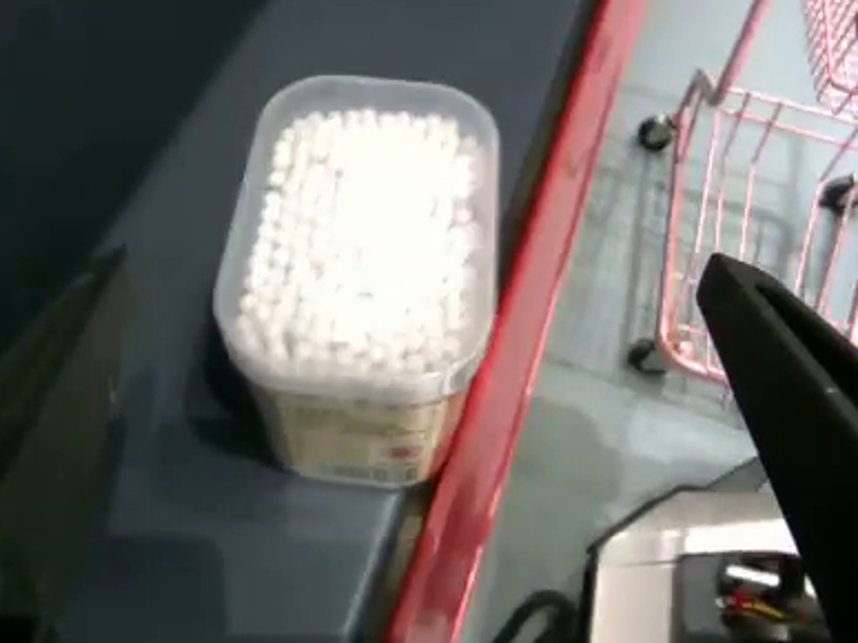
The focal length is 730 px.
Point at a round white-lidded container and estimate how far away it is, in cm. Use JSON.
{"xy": [358, 278], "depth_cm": 16.6}
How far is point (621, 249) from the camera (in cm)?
141.1
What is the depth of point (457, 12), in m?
0.311
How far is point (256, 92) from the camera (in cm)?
30.3
